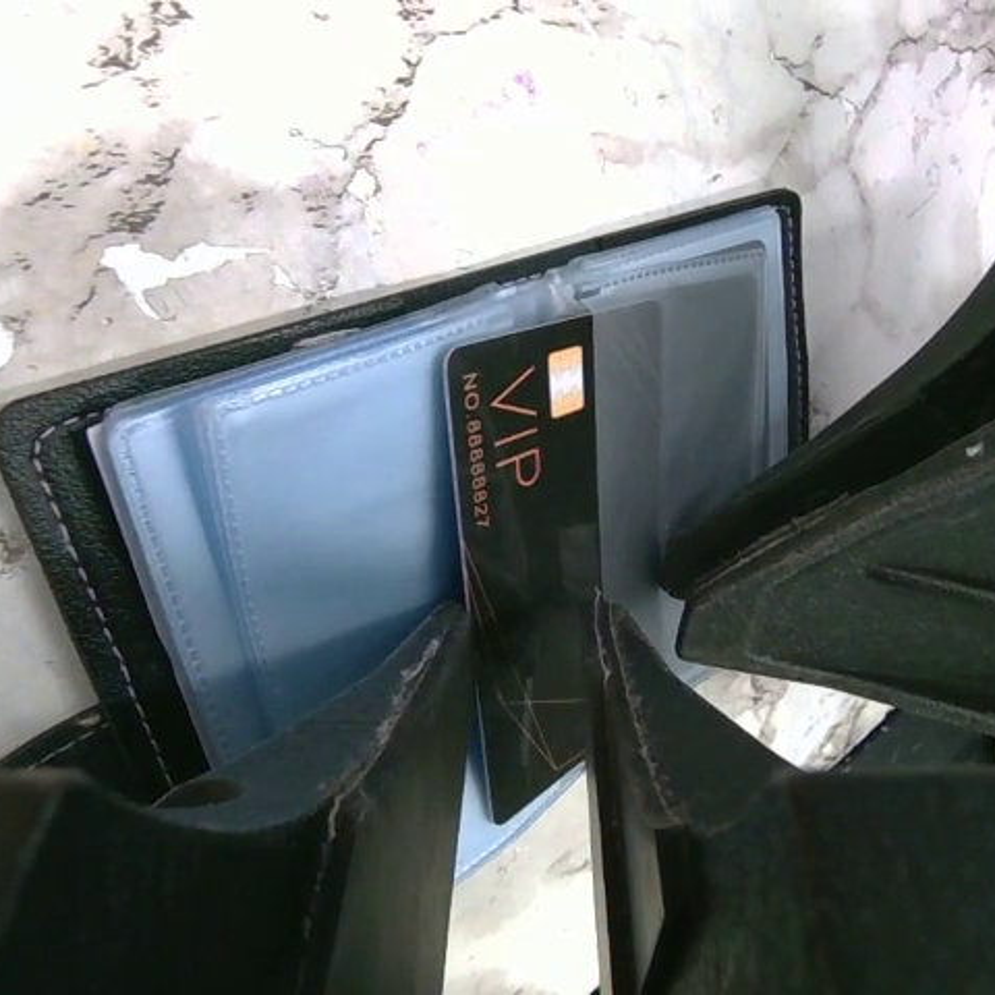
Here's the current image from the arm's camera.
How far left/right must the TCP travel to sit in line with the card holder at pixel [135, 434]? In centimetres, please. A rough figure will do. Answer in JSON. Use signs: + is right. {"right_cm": -5}
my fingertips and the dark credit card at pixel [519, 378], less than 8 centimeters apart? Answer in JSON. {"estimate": true}
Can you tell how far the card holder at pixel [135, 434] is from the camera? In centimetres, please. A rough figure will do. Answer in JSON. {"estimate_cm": 11}
